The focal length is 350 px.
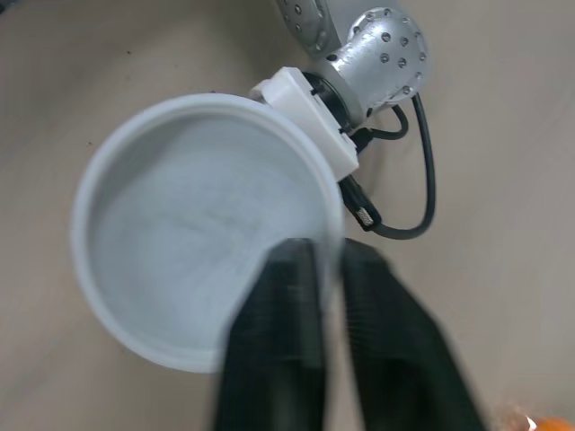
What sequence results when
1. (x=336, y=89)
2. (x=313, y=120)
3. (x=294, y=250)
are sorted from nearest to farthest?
(x=294, y=250)
(x=313, y=120)
(x=336, y=89)

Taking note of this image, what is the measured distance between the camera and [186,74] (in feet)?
0.74

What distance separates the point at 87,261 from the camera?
8.9 cm

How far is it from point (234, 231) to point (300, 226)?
0.02 meters

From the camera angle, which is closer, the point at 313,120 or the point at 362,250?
the point at 362,250

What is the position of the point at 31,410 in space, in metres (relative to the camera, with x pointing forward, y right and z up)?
(0.185, -0.135, -0.102)

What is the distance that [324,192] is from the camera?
0.10 meters

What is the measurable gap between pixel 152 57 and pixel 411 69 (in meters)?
0.16

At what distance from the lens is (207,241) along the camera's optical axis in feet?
0.34

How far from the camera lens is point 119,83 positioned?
0.21 metres

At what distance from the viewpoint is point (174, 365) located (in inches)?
3.63

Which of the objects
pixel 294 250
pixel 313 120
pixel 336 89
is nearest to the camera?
pixel 294 250

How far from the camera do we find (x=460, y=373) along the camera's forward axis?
6.2 cm

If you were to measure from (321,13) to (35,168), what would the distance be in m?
0.19

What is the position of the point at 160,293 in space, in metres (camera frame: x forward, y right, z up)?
(0.099, -0.036, -0.021)

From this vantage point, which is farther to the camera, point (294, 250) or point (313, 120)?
point (313, 120)

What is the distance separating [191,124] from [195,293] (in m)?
0.05

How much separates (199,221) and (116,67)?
15.8 cm

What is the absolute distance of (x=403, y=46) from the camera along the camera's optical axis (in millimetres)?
207

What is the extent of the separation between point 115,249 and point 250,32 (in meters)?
0.20

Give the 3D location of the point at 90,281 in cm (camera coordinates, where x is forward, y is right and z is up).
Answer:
(8.9, -5.0, -1.6)

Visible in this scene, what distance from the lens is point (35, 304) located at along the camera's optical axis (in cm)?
18.8

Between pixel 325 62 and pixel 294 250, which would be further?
pixel 325 62
